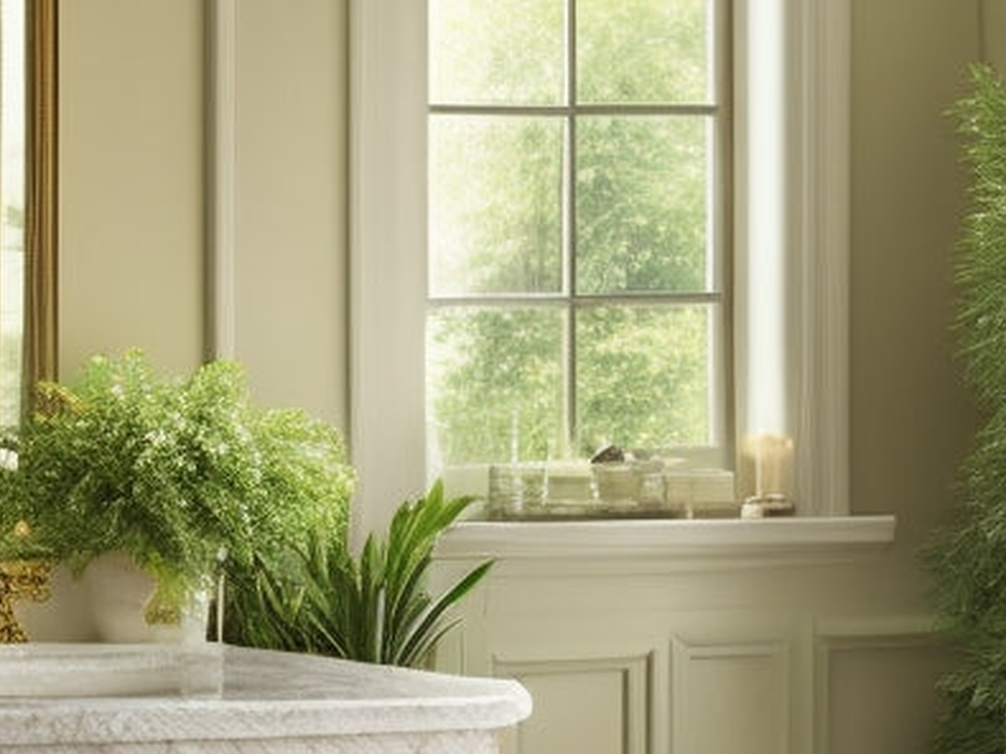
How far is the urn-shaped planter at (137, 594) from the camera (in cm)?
411.3
